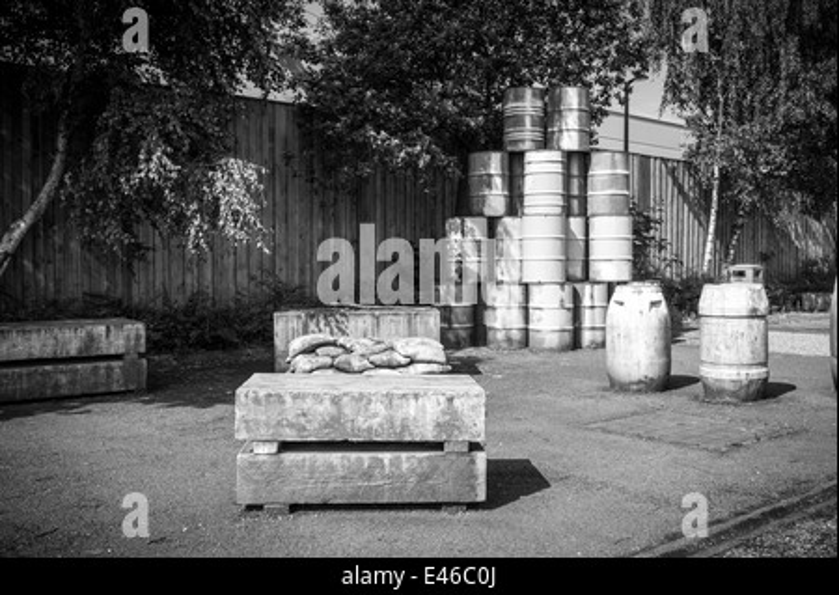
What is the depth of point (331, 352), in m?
8.09
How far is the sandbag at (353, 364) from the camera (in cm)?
781.2
